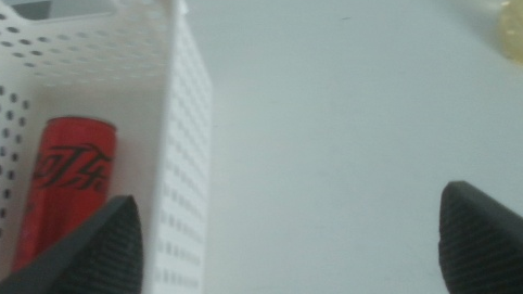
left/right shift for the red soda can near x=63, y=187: left: 6.2in
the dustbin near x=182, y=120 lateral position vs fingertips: left: 2.6in
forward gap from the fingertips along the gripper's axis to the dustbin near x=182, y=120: 7.3in
